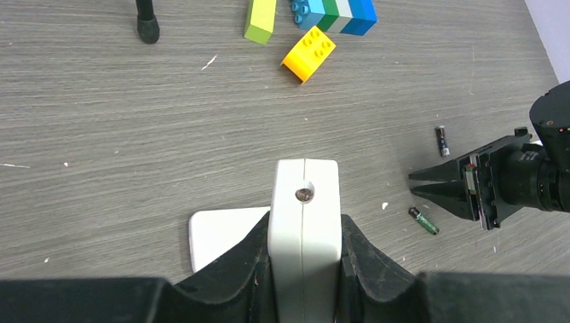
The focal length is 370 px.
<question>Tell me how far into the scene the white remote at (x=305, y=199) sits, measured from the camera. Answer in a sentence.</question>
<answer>The z-distance from the camera to the white remote at (x=305, y=199) is 10.7 centimetres.</answer>
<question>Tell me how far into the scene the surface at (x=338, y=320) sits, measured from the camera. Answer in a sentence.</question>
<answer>The z-distance from the camera to the surface at (x=338, y=320) is 10.6 centimetres.</answer>
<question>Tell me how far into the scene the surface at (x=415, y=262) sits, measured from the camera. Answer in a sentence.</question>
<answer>The z-distance from the camera to the surface at (x=415, y=262) is 40.4 centimetres.</answer>
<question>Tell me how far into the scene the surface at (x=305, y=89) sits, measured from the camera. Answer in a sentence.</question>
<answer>The z-distance from the camera to the surface at (x=305, y=89) is 41.6 centimetres.</answer>
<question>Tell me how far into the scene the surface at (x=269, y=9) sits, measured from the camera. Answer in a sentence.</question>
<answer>The z-distance from the camera to the surface at (x=269, y=9) is 40.0 centimetres.</answer>
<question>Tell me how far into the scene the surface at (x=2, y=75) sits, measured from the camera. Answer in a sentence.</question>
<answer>The z-distance from the camera to the surface at (x=2, y=75) is 30.0 centimetres.</answer>
